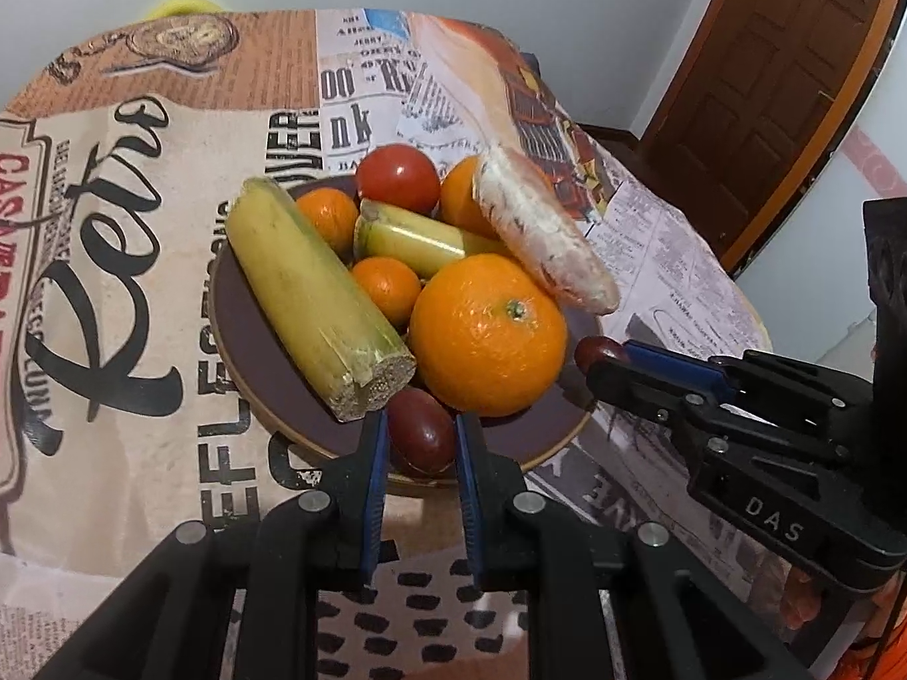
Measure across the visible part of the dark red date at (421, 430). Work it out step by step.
True size ~ 2.9 cm
Opposite edges: (415, 388), (429, 477)
Size in pixels = sqrt((429 - 415)**2 + (477 - 388)**2) = 90 px
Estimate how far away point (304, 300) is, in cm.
14.0
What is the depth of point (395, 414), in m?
0.12
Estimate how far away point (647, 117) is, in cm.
174.5
